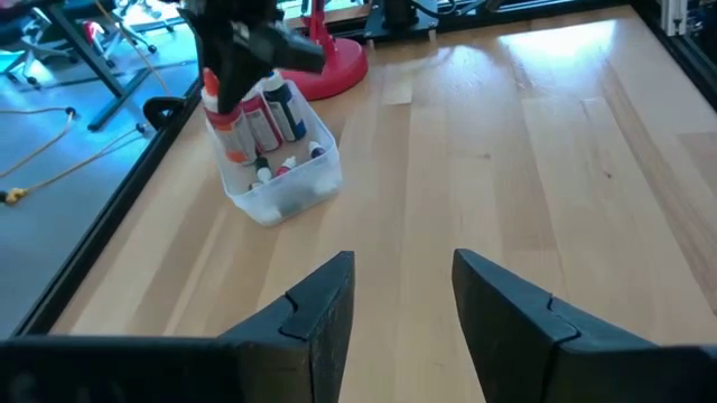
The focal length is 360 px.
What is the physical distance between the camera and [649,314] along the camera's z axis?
27.3 cm

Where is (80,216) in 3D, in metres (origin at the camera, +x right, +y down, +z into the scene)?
(-1.704, 0.066, 2.169)

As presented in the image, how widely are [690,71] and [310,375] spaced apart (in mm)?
576

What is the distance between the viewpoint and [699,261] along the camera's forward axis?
0.950 feet

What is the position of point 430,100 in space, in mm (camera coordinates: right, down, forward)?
(96, -148, 507)

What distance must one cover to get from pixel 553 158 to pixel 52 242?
8.579 ft

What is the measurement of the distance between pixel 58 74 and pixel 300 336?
4996 mm

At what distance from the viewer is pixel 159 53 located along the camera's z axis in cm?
349.3

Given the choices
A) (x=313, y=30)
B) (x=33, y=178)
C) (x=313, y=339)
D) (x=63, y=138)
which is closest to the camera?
(x=313, y=339)

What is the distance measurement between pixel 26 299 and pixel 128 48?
293.2 cm

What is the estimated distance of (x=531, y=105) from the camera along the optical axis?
1.487 ft

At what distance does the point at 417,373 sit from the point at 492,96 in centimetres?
36.5

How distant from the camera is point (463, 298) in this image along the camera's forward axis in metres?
0.096

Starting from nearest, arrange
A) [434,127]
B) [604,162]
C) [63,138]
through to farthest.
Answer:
[604,162] < [434,127] < [63,138]

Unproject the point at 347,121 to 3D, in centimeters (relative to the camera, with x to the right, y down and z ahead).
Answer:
(-2.0, -12.0, 51.7)

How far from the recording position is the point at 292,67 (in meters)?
0.270

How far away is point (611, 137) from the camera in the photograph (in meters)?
0.392

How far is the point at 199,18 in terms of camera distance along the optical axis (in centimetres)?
29.4

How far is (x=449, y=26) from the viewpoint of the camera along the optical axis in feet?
2.018

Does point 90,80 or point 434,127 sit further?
point 90,80

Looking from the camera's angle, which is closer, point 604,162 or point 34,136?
point 604,162

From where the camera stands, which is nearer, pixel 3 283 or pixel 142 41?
pixel 3 283

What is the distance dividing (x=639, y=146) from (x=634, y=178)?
0.048 m
